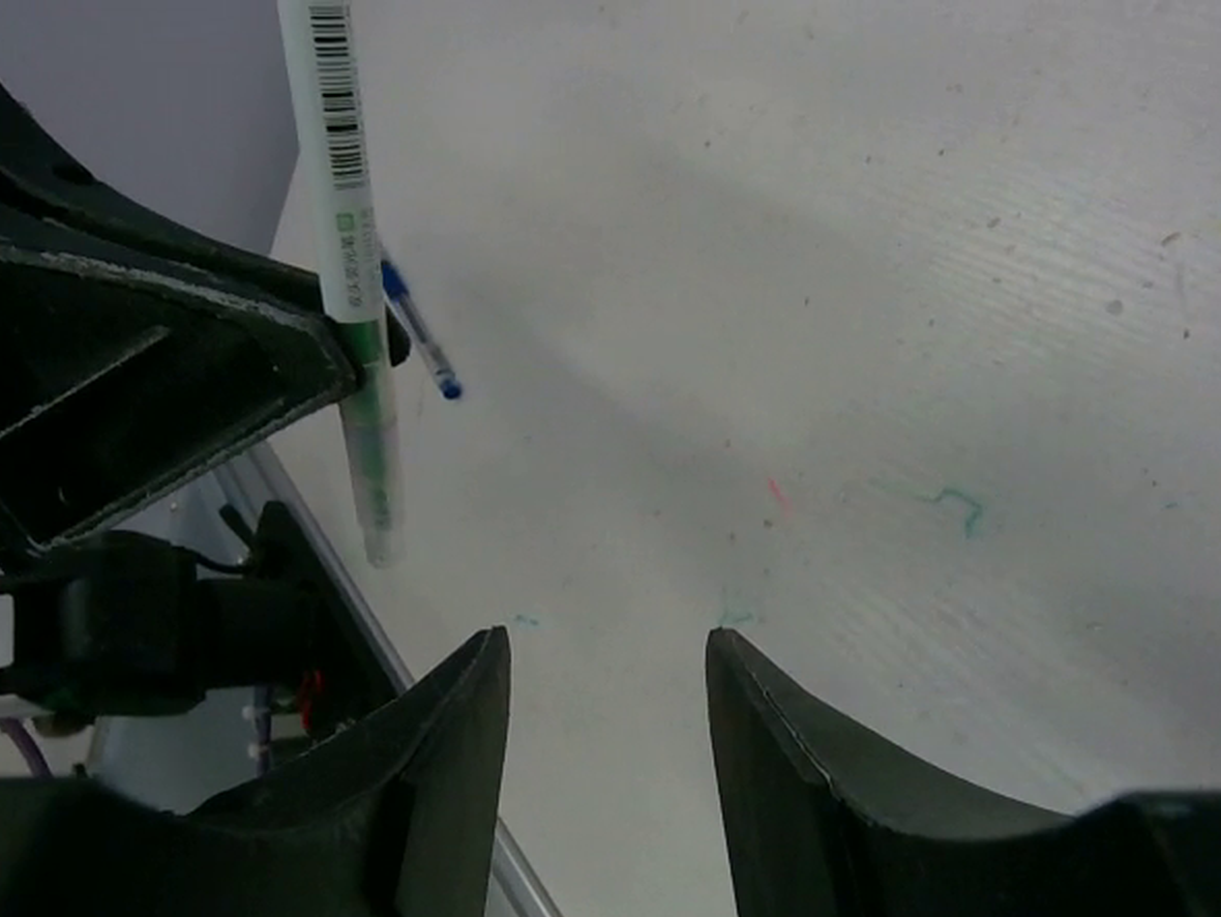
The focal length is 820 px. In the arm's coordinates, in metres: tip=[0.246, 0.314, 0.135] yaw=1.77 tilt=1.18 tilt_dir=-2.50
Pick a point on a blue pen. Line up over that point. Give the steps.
Blue pen: pixel (454, 392)
Where the gripper would land: (916, 604)
Error right in the image ≈ -0.236 m
Error up in the image ≈ 0.106 m
Image right, in the arm's axes = (cos(yaw), sin(yaw)) = (cos(1.77), sin(1.77)) = (-0.198, 0.980)
Image up, in the arm's axes = (-sin(yaw), cos(yaw)) = (-0.980, -0.198)
Move = error right × image right + error up × image up = -0.236 × (-0.198, 0.980) + 0.106 × (-0.980, -0.198) = (-0.057, -0.252) m
New position = tip + move = (0.246, 0.314) + (-0.057, -0.252) = (0.189, 0.062) m
Distance to move = √((-0.057)² + (-0.252)²) = 0.258 m
Already lined up (within 0.02 m)? 0.258 ≥ 0.02, so no
